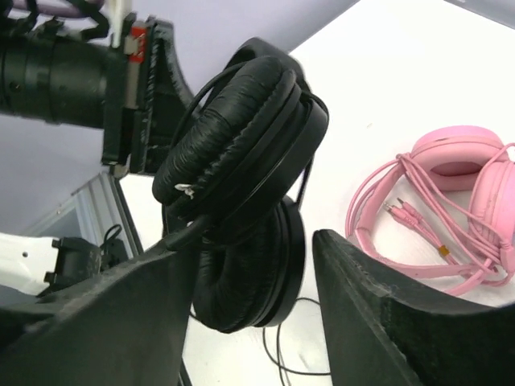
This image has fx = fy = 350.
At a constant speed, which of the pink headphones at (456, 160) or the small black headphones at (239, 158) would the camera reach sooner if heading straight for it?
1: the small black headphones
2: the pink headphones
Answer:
1
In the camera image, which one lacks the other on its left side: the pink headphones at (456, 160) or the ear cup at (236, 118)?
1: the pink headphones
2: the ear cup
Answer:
2
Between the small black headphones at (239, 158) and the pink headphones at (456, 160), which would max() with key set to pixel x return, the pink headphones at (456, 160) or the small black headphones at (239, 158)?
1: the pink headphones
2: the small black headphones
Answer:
1
